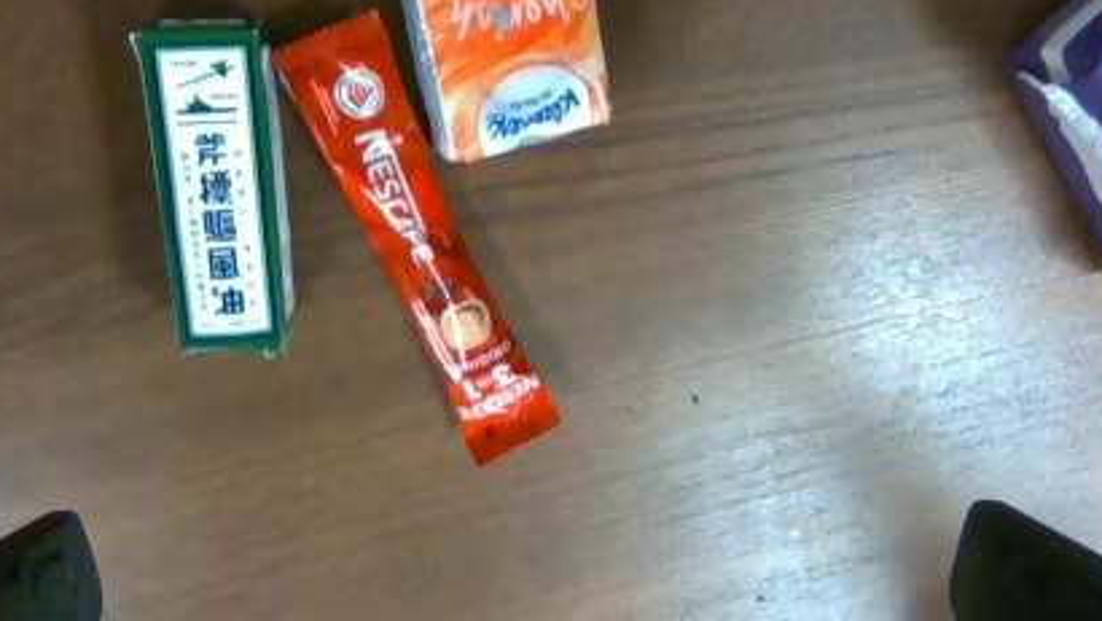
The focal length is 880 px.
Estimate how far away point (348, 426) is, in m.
0.307
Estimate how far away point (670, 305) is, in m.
0.321
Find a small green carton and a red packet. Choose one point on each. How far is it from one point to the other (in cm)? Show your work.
Small green carton: at (202, 57), depth ~ 23.7 cm
Red packet: at (334, 65), depth ~ 25.9 cm
Gap across the image ~ 3.1 cm
Depth gap = 25.9 - 23.7 = 2.2 cm
Distance = sqrt(gap across the image**2 + depth gap**2) = sqrt(3.1**2 + 2.2**2) = 3.8 cm
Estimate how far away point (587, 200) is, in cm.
30.2
